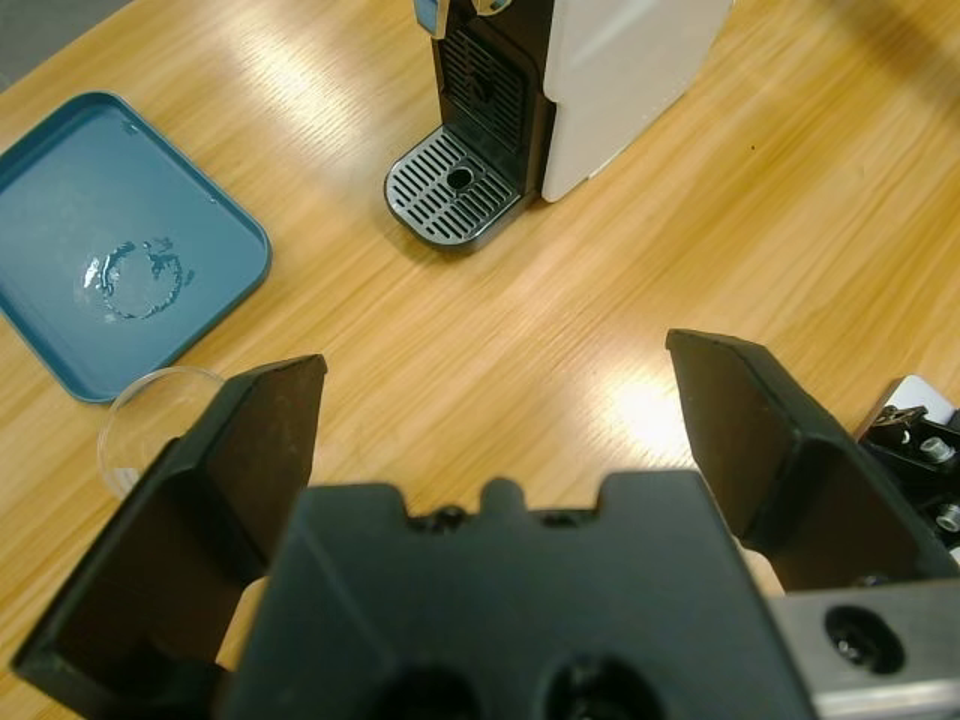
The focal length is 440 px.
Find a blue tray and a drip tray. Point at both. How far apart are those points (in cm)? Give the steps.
Blue tray: pixel (128, 254), depth ~ 32.6 cm
Drip tray: pixel (447, 195), depth ~ 31.8 cm
Gap in the image plane ~ 24.0 cm
Depth gap = 32.6 - 31.8 = 0.8 cm
Straight-line distance = sqrt(gap in the image plane**2 + depth gap**2) = sqrt(24.0**2 + 0.8**2) = 24.0 cm
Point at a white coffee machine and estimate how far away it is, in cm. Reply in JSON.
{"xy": [548, 83], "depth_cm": 22.8}
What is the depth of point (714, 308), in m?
0.330
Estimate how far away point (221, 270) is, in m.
0.325
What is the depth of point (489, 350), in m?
0.319
